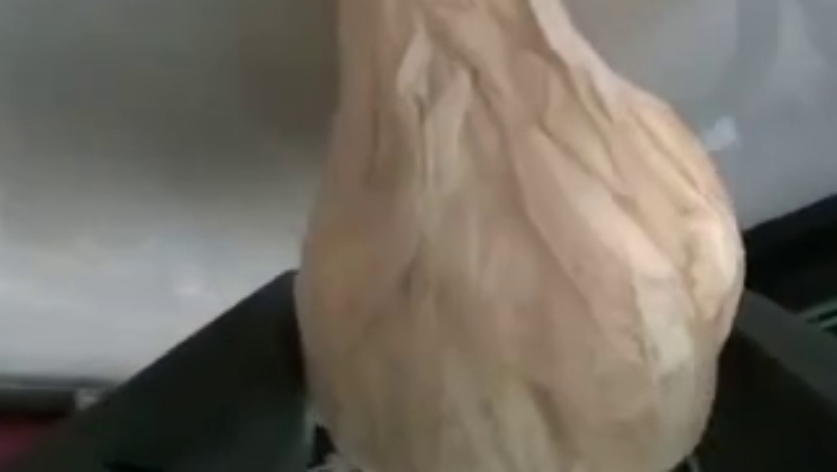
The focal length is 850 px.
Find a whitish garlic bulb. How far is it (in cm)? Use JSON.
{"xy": [511, 265], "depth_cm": 7.5}
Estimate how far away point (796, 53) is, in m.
0.106
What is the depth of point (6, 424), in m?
0.151
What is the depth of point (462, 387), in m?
0.077
